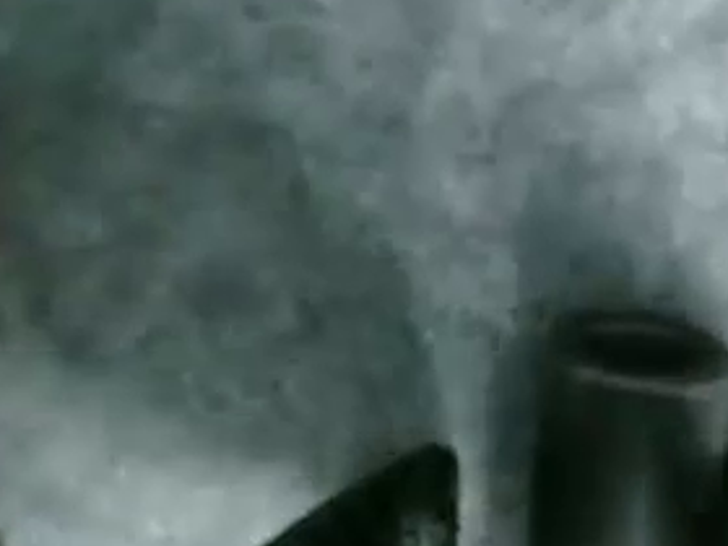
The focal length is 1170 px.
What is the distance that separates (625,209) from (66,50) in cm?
5.2

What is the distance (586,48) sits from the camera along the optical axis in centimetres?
10.2

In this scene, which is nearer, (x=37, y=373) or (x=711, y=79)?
(x=711, y=79)

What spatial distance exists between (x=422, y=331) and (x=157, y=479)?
0.032m

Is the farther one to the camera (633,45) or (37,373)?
(37,373)

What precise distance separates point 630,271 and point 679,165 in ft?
0.037

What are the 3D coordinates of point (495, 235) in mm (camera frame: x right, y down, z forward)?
(12, -4, 109)

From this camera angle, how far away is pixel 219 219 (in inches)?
4.44

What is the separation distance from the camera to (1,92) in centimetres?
11.2

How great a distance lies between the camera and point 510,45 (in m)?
0.103

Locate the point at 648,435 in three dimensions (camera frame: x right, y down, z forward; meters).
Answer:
(0.025, 0.015, 0.103)

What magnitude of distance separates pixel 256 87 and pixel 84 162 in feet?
0.058

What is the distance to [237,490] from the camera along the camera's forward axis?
0.123 m

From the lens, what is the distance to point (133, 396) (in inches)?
4.75

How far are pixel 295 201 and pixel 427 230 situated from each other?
0.012m

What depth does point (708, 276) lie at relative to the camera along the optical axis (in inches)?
4.20

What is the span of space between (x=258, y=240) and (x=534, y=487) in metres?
0.036

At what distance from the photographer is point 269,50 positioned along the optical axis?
10.7 cm

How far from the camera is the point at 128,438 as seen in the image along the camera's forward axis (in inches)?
4.82

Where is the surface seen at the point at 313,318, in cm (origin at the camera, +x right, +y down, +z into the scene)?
(-0.5, 0.4, 11.5)
